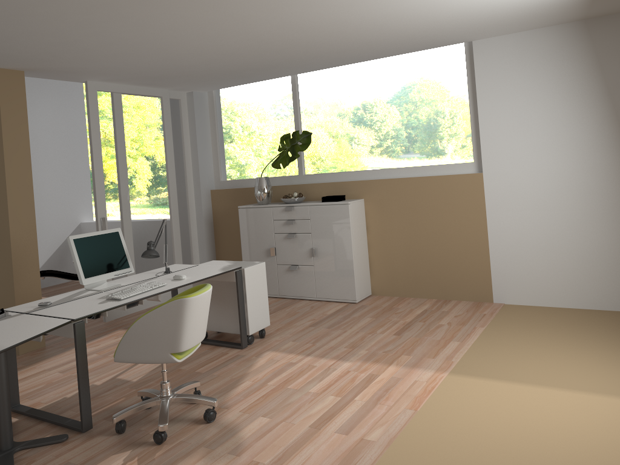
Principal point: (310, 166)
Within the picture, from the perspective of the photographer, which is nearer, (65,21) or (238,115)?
(65,21)

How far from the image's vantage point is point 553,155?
4.98 metres

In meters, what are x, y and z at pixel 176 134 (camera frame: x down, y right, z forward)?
(-0.42, -1.74, 6.94)

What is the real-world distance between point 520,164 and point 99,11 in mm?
3913

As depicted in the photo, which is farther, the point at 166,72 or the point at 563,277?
the point at 166,72

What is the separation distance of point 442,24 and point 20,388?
14.6ft

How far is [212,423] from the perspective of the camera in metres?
3.21

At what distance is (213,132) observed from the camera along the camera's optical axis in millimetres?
7265

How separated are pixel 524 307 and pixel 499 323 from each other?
21.6 inches

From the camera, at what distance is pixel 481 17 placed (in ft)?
14.5

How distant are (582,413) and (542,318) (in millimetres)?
1843

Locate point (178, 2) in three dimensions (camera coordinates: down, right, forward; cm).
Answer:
(-107, -85, 345)

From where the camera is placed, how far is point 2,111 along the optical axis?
487 cm

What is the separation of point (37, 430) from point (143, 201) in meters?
3.28

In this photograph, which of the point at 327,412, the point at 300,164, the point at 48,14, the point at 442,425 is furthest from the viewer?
the point at 300,164

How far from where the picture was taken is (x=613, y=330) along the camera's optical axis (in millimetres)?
4283

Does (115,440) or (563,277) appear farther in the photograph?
(563,277)

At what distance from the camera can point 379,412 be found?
3185mm

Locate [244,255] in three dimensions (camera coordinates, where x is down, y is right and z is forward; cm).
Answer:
(108, -79, 647)

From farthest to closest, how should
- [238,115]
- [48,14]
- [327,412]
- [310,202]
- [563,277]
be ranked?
[238,115] → [310,202] → [563,277] → [48,14] → [327,412]

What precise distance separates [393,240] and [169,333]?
3269mm

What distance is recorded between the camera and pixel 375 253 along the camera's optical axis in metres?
5.98

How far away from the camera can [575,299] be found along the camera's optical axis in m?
4.94
